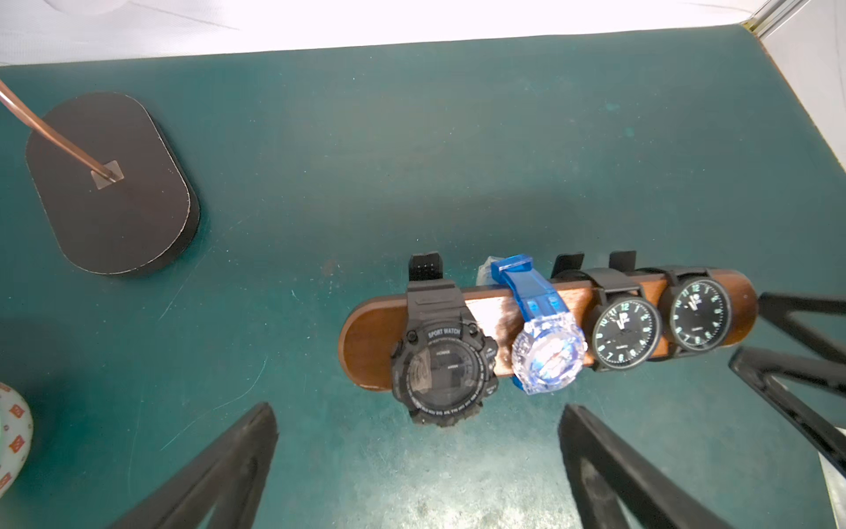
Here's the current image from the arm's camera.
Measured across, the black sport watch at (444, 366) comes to 43mm.
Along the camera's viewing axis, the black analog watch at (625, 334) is 156mm out.
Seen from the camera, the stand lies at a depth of 156mm.
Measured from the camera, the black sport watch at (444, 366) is 134mm away.
